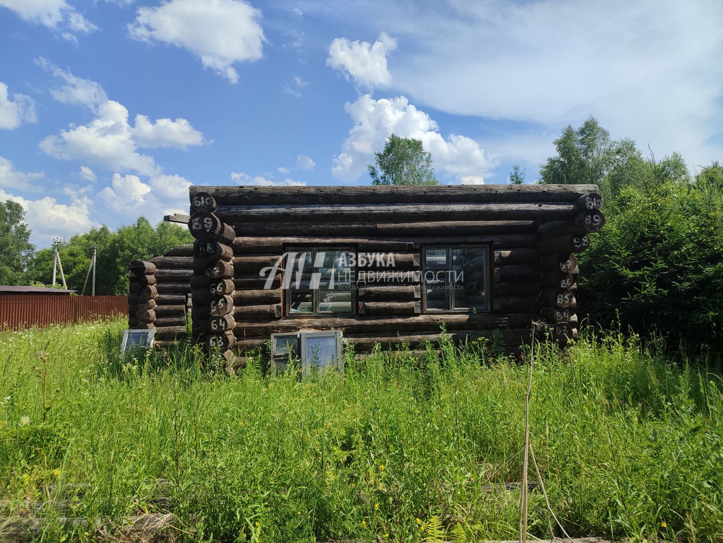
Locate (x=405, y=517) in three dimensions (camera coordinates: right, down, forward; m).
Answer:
(0.30, 1.65, 2.64)

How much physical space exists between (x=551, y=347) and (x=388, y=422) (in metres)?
4.93

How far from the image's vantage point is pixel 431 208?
7.82m

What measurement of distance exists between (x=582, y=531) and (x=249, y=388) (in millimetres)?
3949

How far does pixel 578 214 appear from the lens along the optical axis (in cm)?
686

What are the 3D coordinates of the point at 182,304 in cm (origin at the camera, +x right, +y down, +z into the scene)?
(-578, 105, 1268)

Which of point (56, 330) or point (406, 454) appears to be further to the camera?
point (56, 330)

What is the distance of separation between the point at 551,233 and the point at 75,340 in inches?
457

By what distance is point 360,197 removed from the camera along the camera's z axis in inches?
306

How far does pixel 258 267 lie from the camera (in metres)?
7.61

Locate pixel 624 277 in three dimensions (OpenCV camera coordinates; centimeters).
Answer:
(575, 13, 859)

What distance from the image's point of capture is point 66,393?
14.8ft

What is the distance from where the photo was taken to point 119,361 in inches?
277

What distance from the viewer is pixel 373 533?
261 centimetres

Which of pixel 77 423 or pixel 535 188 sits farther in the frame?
pixel 535 188

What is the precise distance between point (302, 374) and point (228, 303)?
1.82 meters

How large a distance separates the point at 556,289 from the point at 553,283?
138 mm

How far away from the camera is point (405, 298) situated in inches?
307

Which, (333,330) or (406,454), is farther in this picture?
(333,330)

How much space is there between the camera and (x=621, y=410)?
13.8 ft

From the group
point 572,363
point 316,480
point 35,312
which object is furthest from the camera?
point 35,312

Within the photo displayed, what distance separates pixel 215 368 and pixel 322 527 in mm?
4538

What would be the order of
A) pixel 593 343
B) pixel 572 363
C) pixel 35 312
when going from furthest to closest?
1. pixel 35 312
2. pixel 593 343
3. pixel 572 363
